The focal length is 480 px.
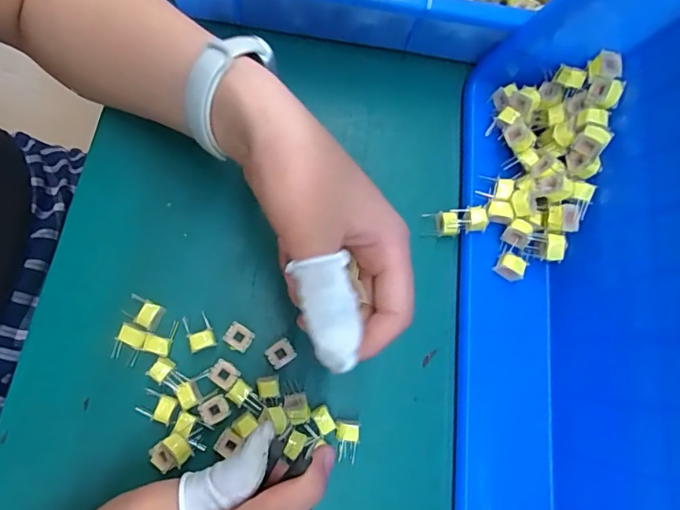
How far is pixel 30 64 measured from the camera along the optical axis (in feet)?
3.554

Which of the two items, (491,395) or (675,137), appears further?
(491,395)

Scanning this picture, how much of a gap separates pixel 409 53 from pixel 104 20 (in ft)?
0.685

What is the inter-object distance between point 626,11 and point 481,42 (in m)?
0.085

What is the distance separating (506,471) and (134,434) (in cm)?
22.9

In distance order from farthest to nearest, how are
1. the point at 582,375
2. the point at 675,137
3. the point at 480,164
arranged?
1. the point at 480,164
2. the point at 582,375
3. the point at 675,137

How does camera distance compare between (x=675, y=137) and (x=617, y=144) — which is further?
(x=617, y=144)

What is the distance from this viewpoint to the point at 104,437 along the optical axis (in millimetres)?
275

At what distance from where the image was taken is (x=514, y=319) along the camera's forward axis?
31.4 centimetres

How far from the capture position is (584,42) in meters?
0.297

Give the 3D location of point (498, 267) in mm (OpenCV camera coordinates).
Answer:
(100, 8, 313)

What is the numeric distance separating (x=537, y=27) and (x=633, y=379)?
0.686 ft

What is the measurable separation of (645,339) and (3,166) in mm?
476

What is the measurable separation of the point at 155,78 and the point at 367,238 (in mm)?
157

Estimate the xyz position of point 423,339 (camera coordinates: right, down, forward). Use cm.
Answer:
(5.4, 5.6, 31.9)

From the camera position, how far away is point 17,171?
0.389m

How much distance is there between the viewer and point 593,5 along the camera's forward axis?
0.275 meters

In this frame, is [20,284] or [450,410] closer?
[450,410]

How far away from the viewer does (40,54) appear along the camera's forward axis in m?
0.296

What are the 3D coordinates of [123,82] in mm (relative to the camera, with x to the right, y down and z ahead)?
(-132, -105, 277)

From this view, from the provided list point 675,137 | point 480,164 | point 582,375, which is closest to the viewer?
point 675,137

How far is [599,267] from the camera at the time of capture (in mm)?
296

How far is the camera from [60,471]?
0.874ft
